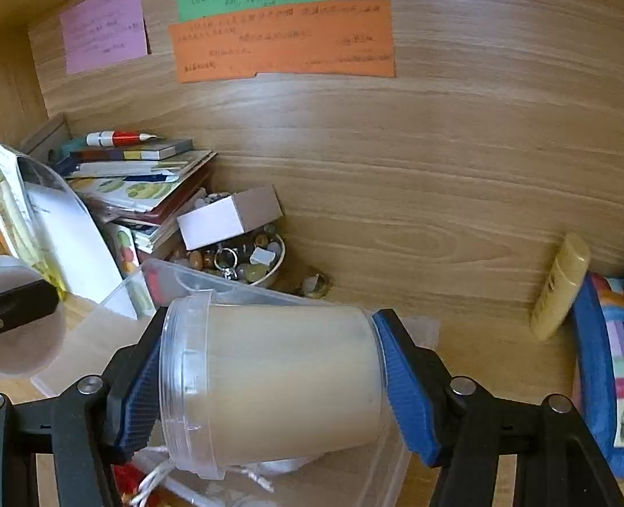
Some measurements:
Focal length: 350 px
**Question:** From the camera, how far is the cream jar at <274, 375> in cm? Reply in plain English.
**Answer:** The cream jar at <274, 375> lies at roughly 9.6 centimeters from the camera.

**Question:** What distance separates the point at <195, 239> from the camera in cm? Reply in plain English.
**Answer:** Judging by eye, the point at <195, 239> is 31.3 centimeters from the camera.

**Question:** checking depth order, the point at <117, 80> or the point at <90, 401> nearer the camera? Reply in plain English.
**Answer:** In the comparison between the point at <117, 80> and the point at <90, 401>, the closer to the camera is the point at <90, 401>.

